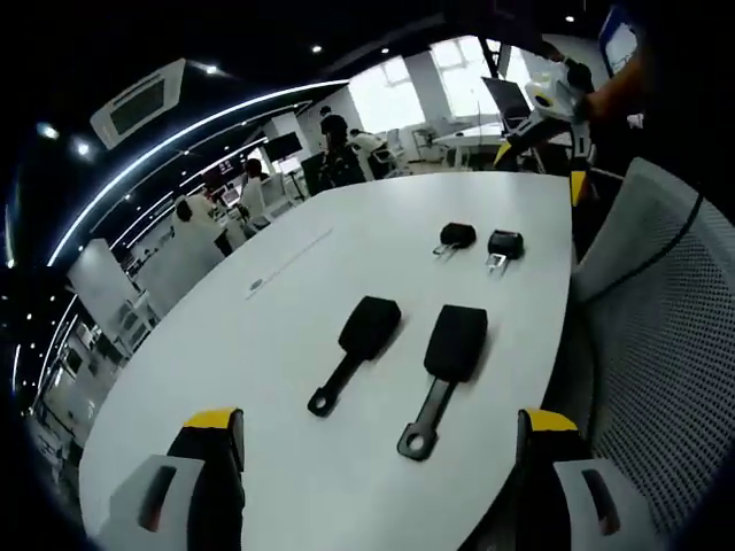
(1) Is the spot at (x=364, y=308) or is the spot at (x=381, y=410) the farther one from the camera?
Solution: spot at (x=364, y=308)
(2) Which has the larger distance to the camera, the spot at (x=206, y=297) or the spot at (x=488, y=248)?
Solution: spot at (x=206, y=297)
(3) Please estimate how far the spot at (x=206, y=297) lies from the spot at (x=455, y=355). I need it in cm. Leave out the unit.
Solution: 58.9
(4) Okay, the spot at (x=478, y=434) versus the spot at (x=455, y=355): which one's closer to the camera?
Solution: spot at (x=478, y=434)
